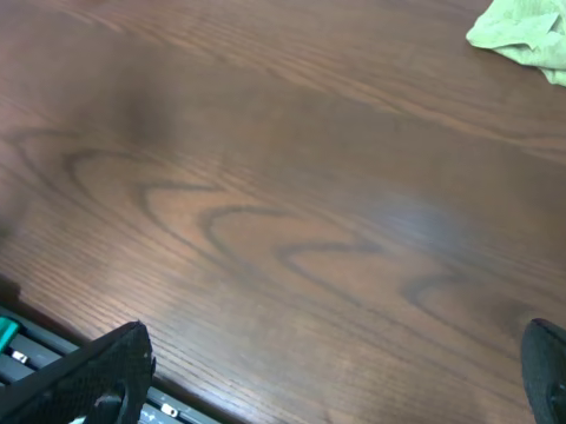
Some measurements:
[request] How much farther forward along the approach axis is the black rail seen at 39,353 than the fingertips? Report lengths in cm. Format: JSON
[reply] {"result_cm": 19.4}
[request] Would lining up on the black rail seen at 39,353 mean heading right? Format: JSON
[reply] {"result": false}
